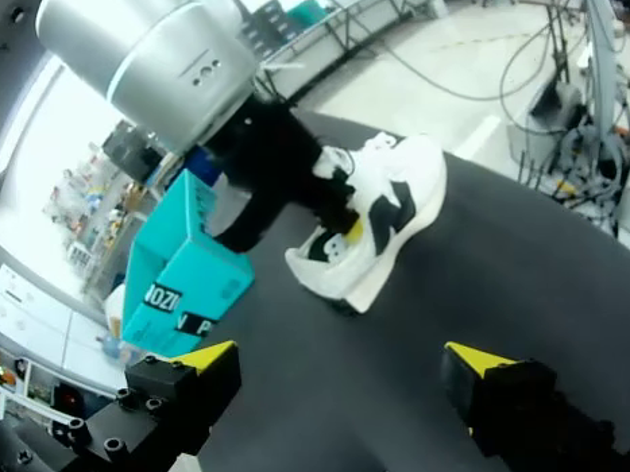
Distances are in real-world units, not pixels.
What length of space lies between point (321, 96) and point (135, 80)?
10.281ft

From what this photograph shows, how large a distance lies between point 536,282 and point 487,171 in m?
0.18

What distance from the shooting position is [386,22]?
3008 millimetres

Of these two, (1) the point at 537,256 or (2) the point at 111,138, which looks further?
(2) the point at 111,138

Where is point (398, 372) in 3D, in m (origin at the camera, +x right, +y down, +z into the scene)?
(0.093, 0.157, 0.289)

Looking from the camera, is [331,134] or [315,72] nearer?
[331,134]

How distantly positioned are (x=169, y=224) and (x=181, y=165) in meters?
2.12

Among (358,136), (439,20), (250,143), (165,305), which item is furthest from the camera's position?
(439,20)

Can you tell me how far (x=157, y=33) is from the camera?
0.12m

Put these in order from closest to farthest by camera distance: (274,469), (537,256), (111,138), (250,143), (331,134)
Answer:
(250,143)
(537,256)
(274,469)
(331,134)
(111,138)

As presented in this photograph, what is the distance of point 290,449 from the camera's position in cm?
30.5

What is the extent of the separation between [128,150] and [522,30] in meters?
3.89

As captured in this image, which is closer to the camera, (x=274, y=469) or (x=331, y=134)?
(x=274, y=469)

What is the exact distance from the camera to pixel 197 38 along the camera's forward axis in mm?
135

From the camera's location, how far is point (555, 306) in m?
0.21

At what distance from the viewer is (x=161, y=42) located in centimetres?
12.4

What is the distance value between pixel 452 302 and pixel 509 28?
307.9 cm

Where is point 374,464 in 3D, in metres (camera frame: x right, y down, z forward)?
(0.059, 0.257, 0.239)

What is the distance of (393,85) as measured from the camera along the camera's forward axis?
2.19 m

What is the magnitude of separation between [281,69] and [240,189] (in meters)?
3.33

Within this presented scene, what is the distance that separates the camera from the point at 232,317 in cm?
52.1

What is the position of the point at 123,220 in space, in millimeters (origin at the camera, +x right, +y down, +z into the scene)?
(-1905, -158, 2359)

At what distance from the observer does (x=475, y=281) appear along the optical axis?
29.1cm
